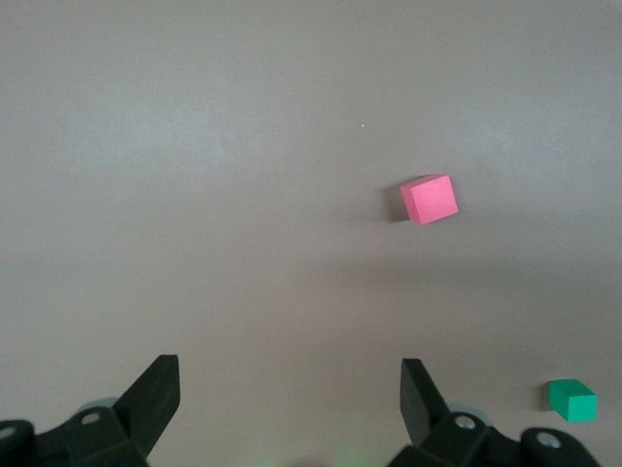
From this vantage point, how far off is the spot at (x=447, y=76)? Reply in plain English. The spot at (x=447, y=76) appears at a camera distance of 58.7 cm.
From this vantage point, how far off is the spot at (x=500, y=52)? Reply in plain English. The spot at (x=500, y=52) appears at a camera distance of 58.3 cm.
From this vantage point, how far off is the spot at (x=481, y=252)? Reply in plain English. The spot at (x=481, y=252) appears at a camera distance of 64.1 cm.
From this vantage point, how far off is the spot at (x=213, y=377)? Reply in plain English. The spot at (x=213, y=377) appears at a camera distance of 66.9 cm.
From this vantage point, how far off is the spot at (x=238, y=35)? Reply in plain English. The spot at (x=238, y=35) appears at a camera distance of 56.7 cm.
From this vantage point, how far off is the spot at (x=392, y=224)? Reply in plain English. The spot at (x=392, y=224) appears at a camera distance of 62.8 cm.
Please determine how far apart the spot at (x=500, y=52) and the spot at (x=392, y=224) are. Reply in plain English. The spot at (x=500, y=52) and the spot at (x=392, y=224) are 31.5 cm apart.
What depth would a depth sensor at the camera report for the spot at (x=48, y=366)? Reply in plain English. The spot at (x=48, y=366) sits 65.5 cm from the camera.
